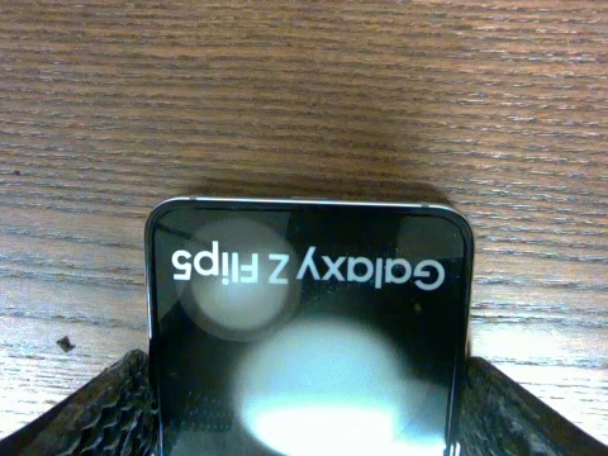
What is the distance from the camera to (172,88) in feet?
0.314

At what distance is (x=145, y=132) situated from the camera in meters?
0.098

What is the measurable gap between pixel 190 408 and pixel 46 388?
4.9cm

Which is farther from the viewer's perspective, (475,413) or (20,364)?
(20,364)

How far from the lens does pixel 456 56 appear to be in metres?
0.090

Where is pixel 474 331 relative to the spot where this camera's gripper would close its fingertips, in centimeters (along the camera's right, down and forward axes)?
(3.9, -1.0, 0.3)

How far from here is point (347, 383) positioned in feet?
0.283

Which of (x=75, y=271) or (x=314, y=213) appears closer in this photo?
(x=314, y=213)

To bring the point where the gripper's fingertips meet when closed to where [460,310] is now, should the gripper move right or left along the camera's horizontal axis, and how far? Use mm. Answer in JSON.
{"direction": "right", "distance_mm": 30}

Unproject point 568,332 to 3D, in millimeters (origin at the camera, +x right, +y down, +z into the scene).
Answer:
(64, 25, 96)

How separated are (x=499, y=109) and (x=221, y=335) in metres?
0.078

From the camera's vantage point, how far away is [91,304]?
0.344 ft

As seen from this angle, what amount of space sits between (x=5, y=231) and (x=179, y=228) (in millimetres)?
52

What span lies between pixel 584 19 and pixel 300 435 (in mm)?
109

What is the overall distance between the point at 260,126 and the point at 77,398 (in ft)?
0.211

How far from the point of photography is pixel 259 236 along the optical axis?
0.084m

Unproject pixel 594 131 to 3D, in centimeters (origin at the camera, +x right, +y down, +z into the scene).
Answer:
(6.5, -2.2, 8.9)

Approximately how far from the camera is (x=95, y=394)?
7.3cm

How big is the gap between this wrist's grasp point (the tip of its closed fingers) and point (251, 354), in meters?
0.018

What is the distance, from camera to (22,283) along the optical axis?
10.6 cm

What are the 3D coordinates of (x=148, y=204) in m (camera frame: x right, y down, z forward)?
(-0.037, -0.006, 0.100)

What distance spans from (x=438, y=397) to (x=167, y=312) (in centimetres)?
6.0

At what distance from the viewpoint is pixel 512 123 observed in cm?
9.1
